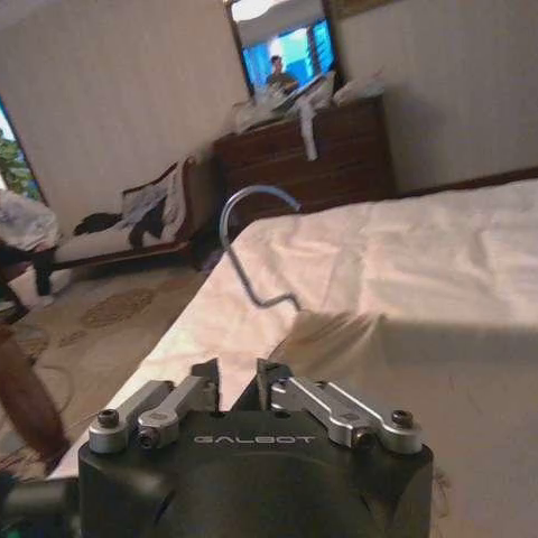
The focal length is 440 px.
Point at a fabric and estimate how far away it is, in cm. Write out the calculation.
Position in the image: (22, 221)
Edges: (7, 244), (30, 200)
Apparent size = √((30 - 7)² + (244 - 200)²) = 50 px
Physical size ≈ 41.9 cm
Depth = focal length · physical size / apparent size = 440 · 41.9 / 50 = 368.7 cm
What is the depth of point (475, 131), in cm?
308.1
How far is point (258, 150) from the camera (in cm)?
312.4
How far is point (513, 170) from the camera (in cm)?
311.0
